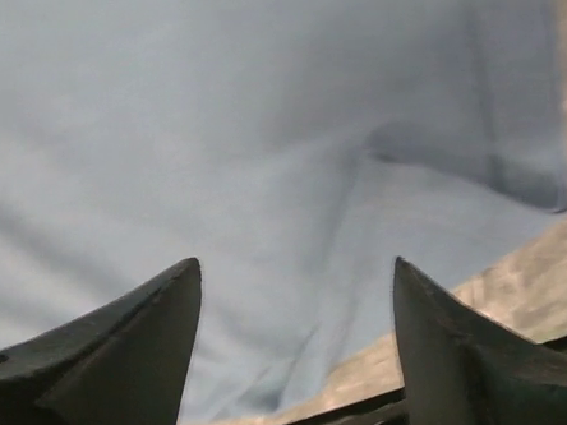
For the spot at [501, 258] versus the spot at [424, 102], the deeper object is the spot at [501, 258].
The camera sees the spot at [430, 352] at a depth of 10.0 centimeters.
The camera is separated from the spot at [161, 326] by 11.6 centimeters.
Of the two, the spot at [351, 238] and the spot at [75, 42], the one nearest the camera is the spot at [75, 42].
